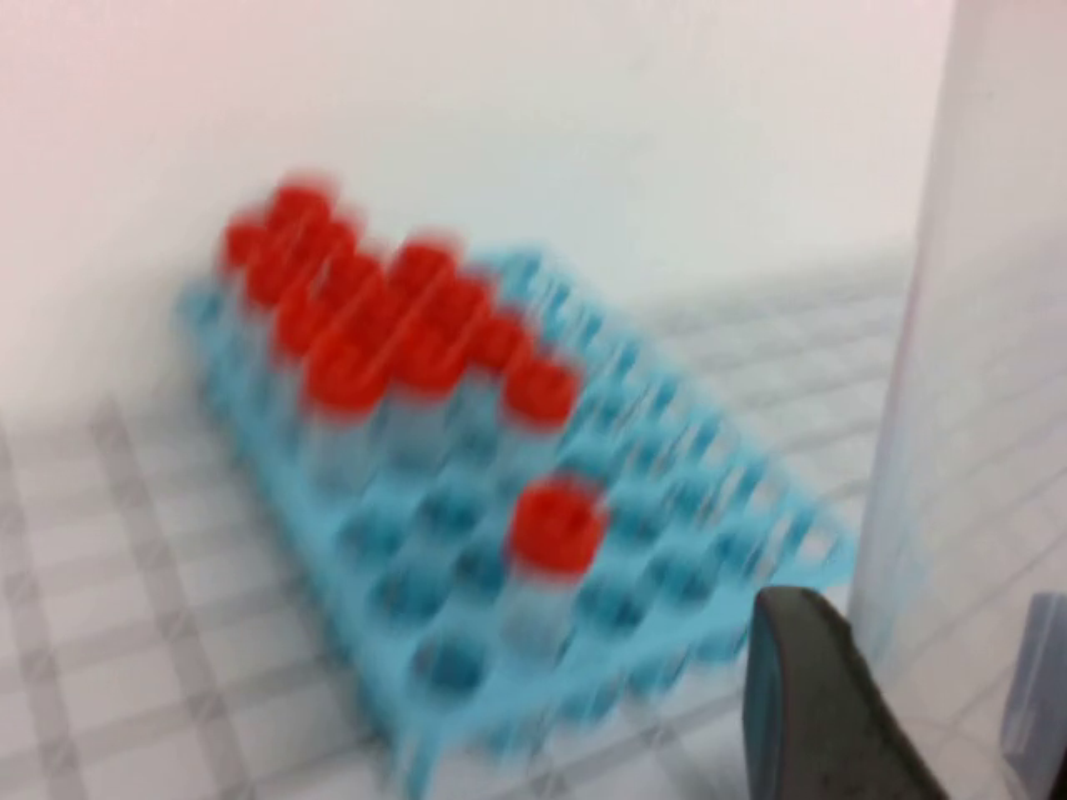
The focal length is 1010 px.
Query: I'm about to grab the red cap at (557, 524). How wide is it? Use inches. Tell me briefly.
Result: The physical width of the red cap at (557, 524) comes out to 1.1 inches.
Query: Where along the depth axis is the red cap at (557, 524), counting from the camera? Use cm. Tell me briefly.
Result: The camera is separated from the red cap at (557, 524) by 30.0 centimeters.
